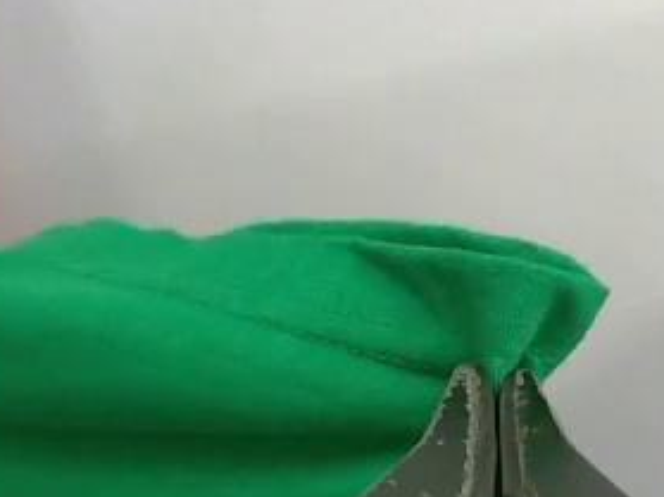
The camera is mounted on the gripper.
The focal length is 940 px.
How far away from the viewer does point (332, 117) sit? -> 87.2 cm
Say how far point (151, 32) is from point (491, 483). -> 86.5 cm
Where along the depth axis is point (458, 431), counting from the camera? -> 11.2 cm
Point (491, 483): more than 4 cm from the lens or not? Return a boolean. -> true
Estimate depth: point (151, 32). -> 91.2 cm
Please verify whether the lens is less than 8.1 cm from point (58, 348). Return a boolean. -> false
